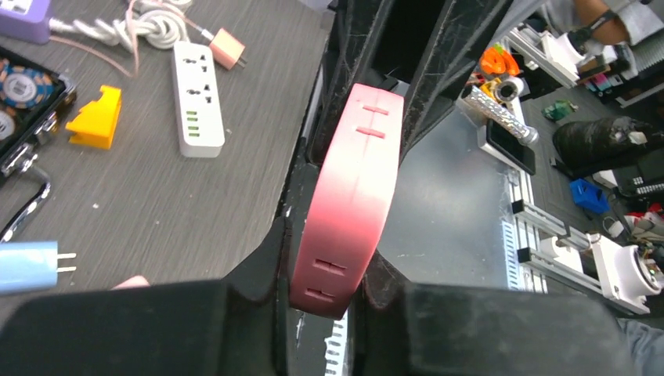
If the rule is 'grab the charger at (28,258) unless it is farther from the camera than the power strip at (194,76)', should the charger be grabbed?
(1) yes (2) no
1
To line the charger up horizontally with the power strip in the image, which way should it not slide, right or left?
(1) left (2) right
1
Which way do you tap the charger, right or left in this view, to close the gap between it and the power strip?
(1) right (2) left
1
